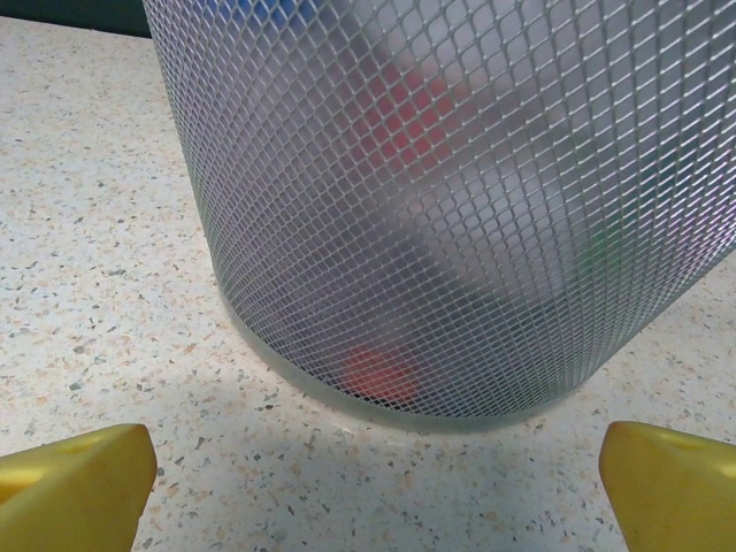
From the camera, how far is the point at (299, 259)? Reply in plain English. The z-distance from the camera to the point at (299, 259) is 12.5 centimetres.
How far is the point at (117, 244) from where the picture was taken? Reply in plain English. Measured from the camera, the point at (117, 244) is 22.6 centimetres away.
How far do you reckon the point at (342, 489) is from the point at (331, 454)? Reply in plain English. The point at (331, 454) lies at a distance from the point at (342, 489) of about 1.3 centimetres.
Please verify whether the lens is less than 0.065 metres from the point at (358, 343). No
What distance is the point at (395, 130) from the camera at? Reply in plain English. The point at (395, 130) is at a depth of 8.6 centimetres.
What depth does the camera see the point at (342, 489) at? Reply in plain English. From the lens, the point at (342, 489) is about 16.0 centimetres away.
